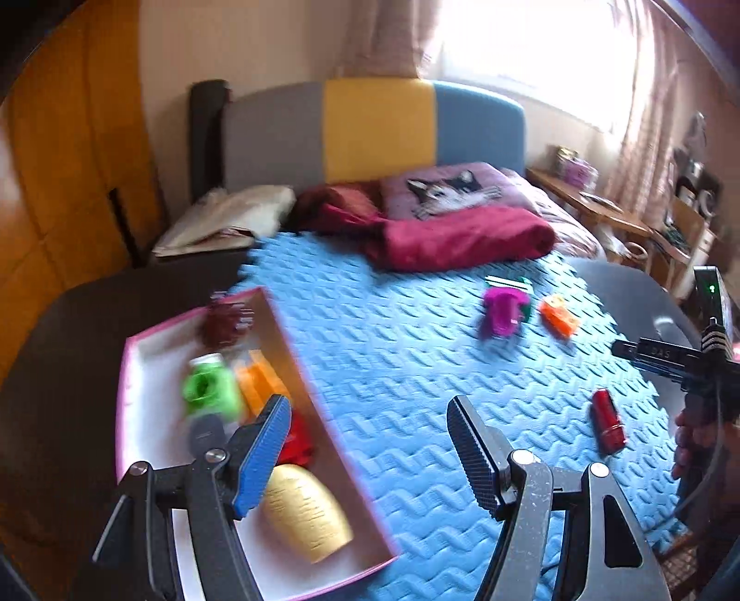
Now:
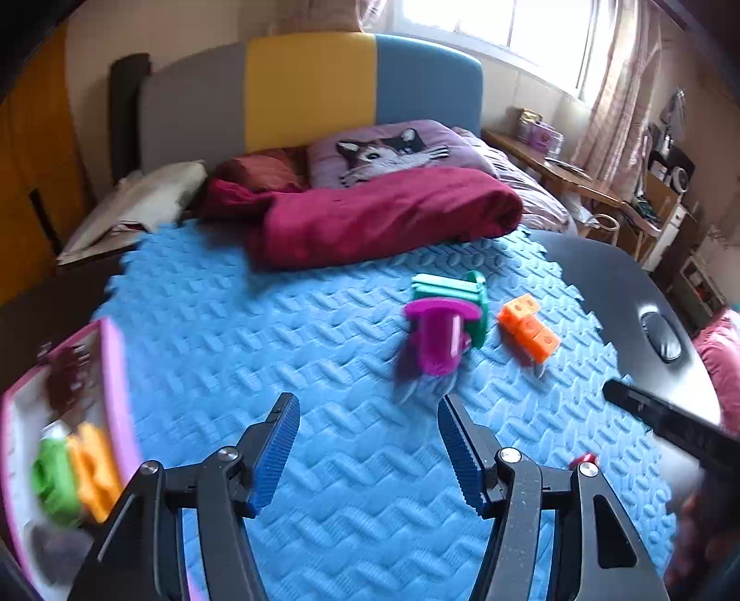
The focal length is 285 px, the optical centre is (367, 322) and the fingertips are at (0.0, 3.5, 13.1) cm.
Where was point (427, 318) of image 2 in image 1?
[497, 300]
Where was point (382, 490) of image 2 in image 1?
[476, 396]
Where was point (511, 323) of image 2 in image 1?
[548, 311]
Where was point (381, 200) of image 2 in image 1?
[460, 229]
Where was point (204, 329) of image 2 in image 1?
[346, 303]
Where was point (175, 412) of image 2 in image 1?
[329, 351]
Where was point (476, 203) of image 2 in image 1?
[524, 234]
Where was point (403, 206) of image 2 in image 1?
[475, 234]
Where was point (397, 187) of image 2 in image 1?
[469, 220]
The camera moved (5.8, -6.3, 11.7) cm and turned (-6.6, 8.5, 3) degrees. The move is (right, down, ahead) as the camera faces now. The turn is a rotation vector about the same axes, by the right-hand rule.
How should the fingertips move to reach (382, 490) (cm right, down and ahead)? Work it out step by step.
Same point in image 1: (476, 396)
Lens distortion: too large to triangulate
Depth by eye: about 14.6 cm
Right of the camera: about 0.9 cm
Down from the camera: about 9.8 cm
From the fingertips = (right, down, depth) - fingertips = (0.9, 9.8, 14.6) - (0.0, 3.5, 13.1) = (0.9, 6.3, 1.5) cm
Would the fingertips close on that exact spot? no
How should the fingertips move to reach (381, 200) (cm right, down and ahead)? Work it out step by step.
Same point in image 1: (460, 229)
Lens distortion: too large to triangulate
Depth by eye: about 28.3 cm
Right of the camera: about 1.5 cm
Down from the camera: about -13.0 cm
From the fingertips = (right, down, depth) - fingertips = (1.5, -13.0, 28.3) - (0.0, 3.5, 13.1) = (1.5, -16.5, 15.2) cm
Would the fingertips close on that exact spot? no
